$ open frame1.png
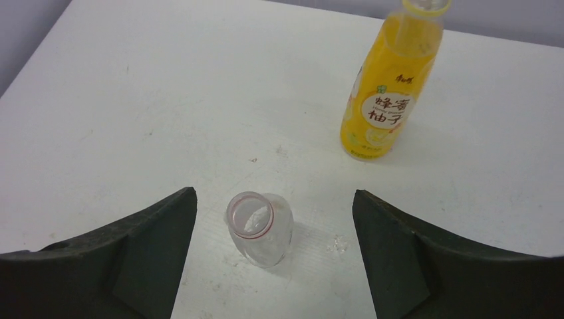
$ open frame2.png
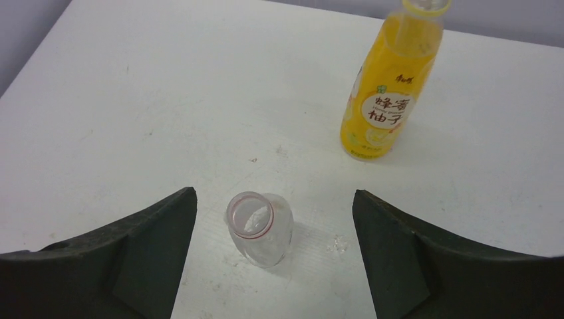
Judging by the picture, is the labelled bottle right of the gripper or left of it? right
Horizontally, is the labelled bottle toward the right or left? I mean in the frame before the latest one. right
